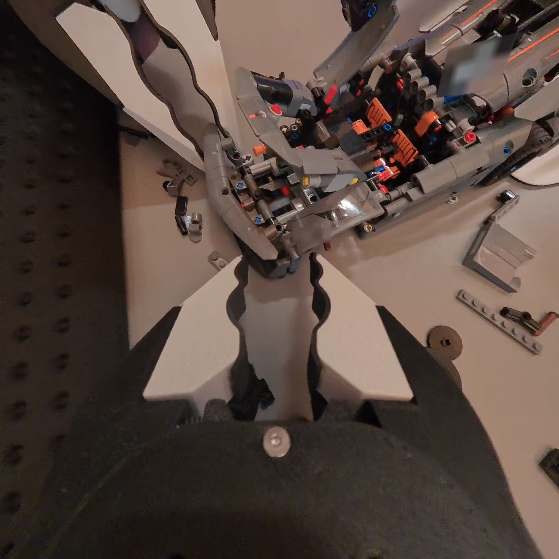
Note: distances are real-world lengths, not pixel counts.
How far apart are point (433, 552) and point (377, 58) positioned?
0.249m

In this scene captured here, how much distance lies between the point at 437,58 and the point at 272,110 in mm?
111

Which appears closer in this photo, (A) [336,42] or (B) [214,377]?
(B) [214,377]

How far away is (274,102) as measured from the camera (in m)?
0.138

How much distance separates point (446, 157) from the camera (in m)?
0.162

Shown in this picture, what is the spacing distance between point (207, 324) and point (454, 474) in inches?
2.96

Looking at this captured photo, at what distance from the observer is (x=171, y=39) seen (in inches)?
5.39

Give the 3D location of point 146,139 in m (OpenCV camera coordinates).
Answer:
(-0.117, -0.124, 0.207)

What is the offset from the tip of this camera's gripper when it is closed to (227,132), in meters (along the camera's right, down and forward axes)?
(-0.038, -0.091, 0.017)

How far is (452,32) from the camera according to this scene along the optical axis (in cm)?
14.6

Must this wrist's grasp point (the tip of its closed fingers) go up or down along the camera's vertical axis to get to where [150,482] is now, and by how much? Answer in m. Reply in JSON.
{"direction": "down", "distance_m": 0.053}

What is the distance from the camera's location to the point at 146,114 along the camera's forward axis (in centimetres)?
15.1

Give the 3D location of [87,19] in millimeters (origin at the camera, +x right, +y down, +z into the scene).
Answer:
(-100, -135, 122)

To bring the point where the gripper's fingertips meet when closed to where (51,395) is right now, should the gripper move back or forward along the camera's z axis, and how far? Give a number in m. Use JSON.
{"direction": "back", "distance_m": 0.018}

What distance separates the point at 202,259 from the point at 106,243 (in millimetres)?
66

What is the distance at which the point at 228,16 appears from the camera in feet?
0.820

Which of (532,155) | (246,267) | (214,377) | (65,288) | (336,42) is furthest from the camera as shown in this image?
(336,42)

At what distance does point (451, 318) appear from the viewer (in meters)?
0.174

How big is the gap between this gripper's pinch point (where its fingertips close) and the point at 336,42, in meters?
0.256

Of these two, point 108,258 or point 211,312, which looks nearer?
point 211,312

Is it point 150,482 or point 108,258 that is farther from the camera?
point 108,258

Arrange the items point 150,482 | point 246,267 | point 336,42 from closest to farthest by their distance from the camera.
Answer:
1. point 150,482
2. point 246,267
3. point 336,42

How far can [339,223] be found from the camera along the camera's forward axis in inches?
5.48

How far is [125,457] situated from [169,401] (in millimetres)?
13

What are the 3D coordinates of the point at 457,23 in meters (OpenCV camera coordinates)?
(0.112, -0.160, 0.147)

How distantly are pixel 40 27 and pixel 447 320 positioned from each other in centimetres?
29.7

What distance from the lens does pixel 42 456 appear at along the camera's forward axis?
12.6 cm
